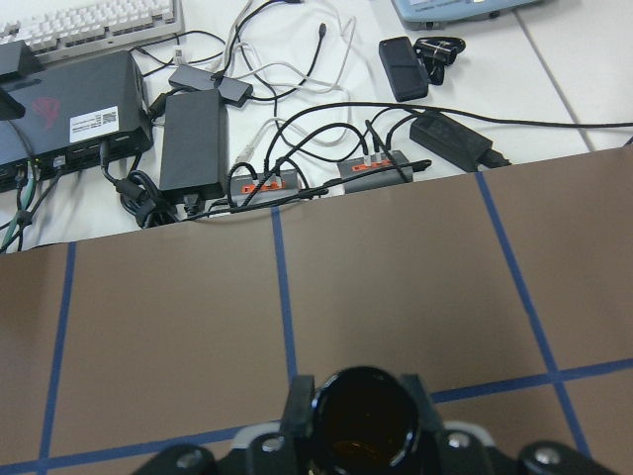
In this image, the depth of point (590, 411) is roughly 16.0 inches.
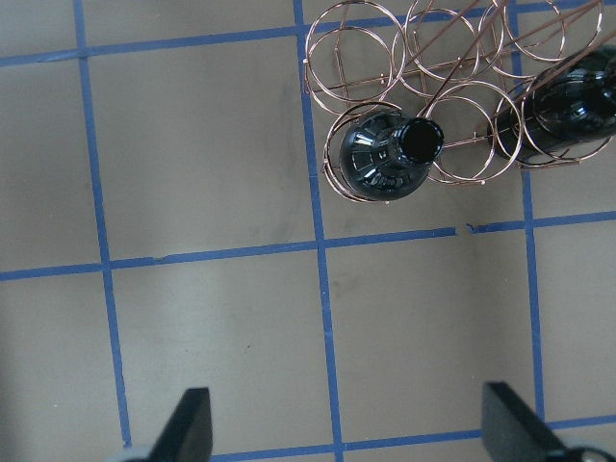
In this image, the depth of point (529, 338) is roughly 20.3 inches.
